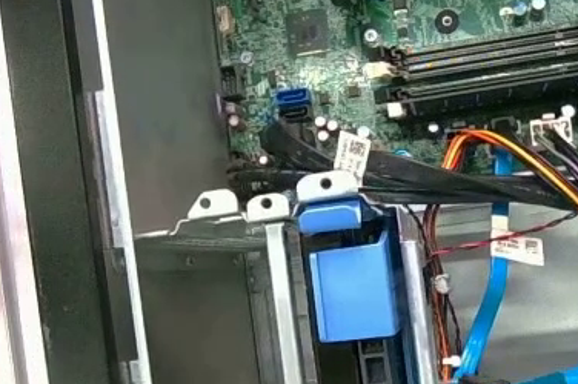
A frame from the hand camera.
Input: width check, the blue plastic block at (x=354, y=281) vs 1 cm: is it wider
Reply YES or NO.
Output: YES
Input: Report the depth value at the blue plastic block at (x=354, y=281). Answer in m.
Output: The blue plastic block at (x=354, y=281) sits about 0.173 m away.
